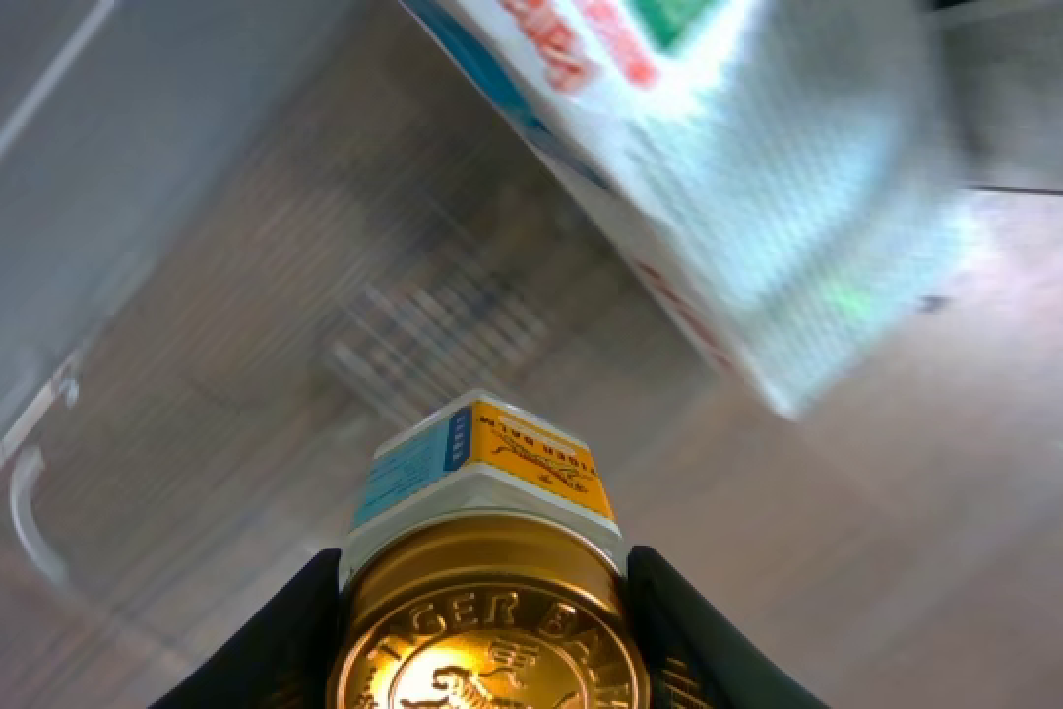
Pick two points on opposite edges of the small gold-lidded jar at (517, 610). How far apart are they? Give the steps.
Real size ≈ 3.3 cm
Edges: (349, 610), (623, 610)
Size in the image = 623 - 349 = 274 px
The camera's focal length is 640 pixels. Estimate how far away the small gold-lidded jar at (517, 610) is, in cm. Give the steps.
Distance from the camera = focal length × real size / size in the image = 640 × 3.3 / 274 = 7.7 cm
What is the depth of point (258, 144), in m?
0.130
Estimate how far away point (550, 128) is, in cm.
8.2
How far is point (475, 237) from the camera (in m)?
0.139
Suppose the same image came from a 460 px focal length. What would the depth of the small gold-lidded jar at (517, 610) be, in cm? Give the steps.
Distance from the camera = focal length × real size / size in the image = 460 × 3.3 / 274 = 5.5 cm
